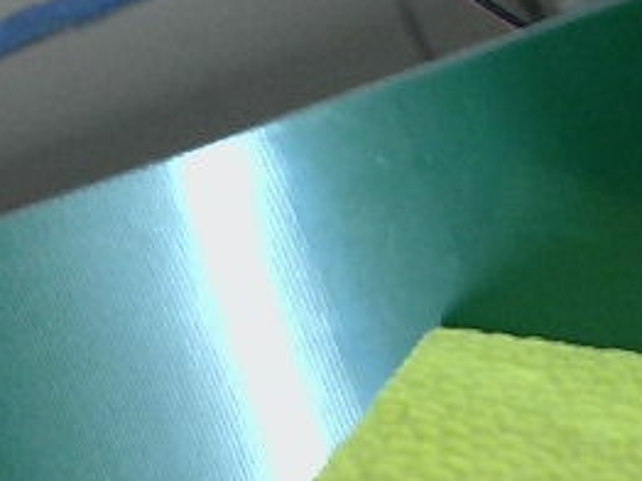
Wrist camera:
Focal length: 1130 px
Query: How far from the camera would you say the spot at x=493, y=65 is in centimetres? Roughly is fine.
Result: 16 cm.
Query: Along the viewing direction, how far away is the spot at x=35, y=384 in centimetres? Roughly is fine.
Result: 21 cm.
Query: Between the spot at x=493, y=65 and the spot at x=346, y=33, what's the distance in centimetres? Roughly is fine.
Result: 9 cm.
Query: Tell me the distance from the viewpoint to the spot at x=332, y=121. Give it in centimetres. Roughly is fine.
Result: 17 cm.
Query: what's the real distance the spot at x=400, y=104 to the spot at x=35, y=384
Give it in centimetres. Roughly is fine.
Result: 8 cm.
